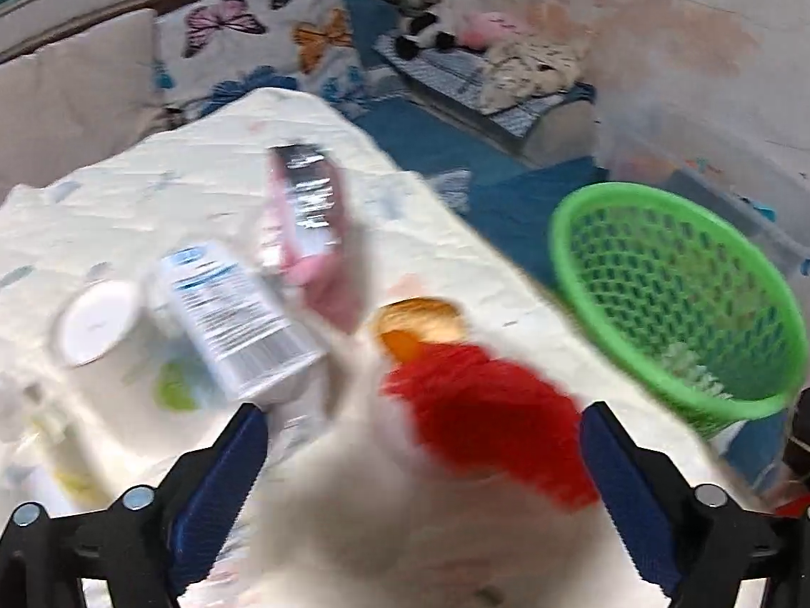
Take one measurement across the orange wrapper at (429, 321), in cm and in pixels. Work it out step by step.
True span ≈ 4.5 cm
Endpoints: (376, 340), (461, 311)
Span in the image = √((461 − 376)² + (340 − 311)²) = 90 px
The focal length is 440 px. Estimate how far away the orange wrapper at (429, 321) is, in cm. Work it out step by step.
Depth = focal length × true span ÷ span in the image = 440 × 4.5 ÷ 90 = 22.0 cm
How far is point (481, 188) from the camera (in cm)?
92.8
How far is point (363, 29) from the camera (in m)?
1.18
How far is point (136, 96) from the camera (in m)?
0.82
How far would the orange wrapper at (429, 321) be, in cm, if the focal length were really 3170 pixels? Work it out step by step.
Depth = focal length × true span ÷ span in the image = 3170 × 4.5 ÷ 90 = 158.5 cm
